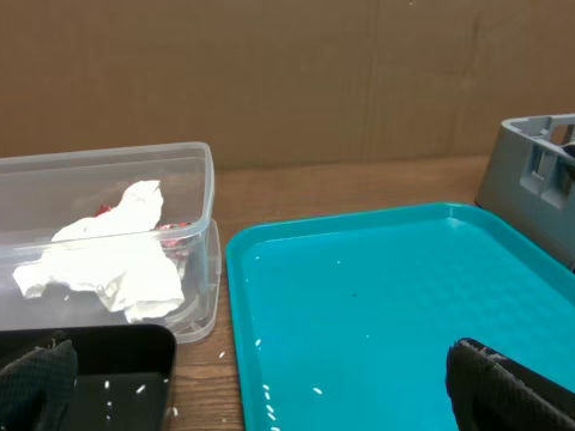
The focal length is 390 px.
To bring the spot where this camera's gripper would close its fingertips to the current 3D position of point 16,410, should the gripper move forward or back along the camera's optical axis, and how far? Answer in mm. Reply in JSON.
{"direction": "back", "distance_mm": 24}

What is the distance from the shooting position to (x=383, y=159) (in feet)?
2.090

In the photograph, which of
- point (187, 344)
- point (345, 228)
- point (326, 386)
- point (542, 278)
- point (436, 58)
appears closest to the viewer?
point (326, 386)

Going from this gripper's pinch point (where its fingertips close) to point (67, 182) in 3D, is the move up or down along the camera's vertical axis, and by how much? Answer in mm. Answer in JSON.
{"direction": "up", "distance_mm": 70}

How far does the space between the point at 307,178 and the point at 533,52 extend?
14.68 inches

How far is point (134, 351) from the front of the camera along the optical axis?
0.895ft

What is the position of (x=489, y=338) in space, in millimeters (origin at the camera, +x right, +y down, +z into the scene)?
(156, 96, 310)

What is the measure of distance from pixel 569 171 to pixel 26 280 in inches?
18.86

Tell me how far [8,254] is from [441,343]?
323mm

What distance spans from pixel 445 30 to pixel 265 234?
0.385m

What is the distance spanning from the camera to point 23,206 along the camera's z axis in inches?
16.59

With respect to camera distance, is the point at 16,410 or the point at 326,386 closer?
the point at 16,410

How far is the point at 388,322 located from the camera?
32.6cm

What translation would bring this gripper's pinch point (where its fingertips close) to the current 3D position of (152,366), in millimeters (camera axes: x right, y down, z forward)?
(-92, 77, 184)

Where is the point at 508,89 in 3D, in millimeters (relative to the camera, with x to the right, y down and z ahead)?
(332, -190, 603)

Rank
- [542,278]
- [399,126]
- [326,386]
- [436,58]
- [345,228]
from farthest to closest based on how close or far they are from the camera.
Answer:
[399,126] → [436,58] → [345,228] → [542,278] → [326,386]

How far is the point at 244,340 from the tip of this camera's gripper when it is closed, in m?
0.222

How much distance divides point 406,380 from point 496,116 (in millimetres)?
500

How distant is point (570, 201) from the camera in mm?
375

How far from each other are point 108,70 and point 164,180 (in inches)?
8.58

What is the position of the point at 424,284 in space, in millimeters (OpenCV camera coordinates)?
(126, 64, 368)

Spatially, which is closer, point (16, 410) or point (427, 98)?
point (16, 410)

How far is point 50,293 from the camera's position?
298 mm

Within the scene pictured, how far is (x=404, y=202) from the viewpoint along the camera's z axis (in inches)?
20.11

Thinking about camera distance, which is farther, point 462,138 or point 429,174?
point 462,138

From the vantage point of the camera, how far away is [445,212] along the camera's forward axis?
47.1cm

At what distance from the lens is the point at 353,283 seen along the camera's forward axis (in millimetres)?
371
